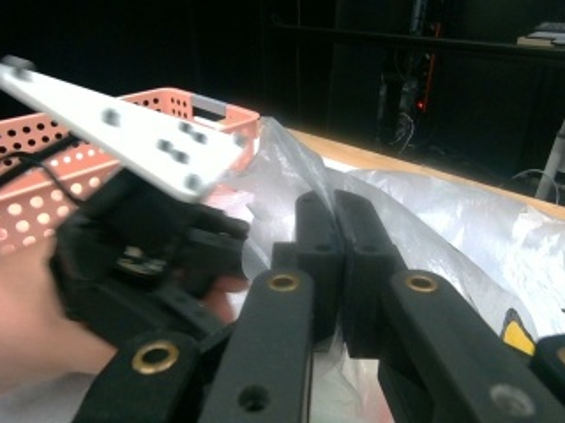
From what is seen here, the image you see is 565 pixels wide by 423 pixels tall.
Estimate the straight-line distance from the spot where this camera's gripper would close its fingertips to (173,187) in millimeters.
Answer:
67

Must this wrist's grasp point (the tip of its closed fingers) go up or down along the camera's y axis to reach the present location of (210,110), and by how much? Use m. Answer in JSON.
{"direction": "up", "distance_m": 0.134}

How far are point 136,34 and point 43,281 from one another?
4.416ft

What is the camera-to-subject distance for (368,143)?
5.767 ft

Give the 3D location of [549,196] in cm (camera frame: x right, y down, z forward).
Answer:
(107.2, -6.0, 148.0)

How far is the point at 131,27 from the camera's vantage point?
1275 millimetres

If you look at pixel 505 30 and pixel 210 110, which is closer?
pixel 210 110

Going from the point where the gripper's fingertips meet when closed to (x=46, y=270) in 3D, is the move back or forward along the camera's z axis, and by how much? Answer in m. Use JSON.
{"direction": "forward", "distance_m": 0.050}

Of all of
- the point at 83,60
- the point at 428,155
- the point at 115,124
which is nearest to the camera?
the point at 115,124

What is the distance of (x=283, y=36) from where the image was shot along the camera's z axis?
1.35 metres

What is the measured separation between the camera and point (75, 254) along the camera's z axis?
6.05 inches

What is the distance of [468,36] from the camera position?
5.571ft

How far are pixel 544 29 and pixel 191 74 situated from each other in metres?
1.22

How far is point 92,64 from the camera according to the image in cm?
120.8

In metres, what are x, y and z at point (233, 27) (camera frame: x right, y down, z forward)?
(-0.183, -0.703, 1.467)

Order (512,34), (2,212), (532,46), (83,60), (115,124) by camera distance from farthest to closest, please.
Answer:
(512,34) → (83,60) → (532,46) → (2,212) → (115,124)

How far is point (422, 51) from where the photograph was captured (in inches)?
39.94

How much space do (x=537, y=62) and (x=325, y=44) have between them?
716 mm

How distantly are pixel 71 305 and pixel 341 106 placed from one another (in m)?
1.49

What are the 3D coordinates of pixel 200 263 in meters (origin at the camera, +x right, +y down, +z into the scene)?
(-0.043, 0.028, 0.205)

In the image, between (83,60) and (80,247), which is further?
(83,60)

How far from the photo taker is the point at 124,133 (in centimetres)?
15.1

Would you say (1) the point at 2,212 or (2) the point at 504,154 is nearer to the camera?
(1) the point at 2,212

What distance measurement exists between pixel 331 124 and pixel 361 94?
205 millimetres

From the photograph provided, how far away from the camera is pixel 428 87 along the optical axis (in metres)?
1.88

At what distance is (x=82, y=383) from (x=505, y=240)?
35.2cm

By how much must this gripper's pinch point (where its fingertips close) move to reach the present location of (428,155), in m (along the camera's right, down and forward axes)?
(0.736, -0.292, 1.827)
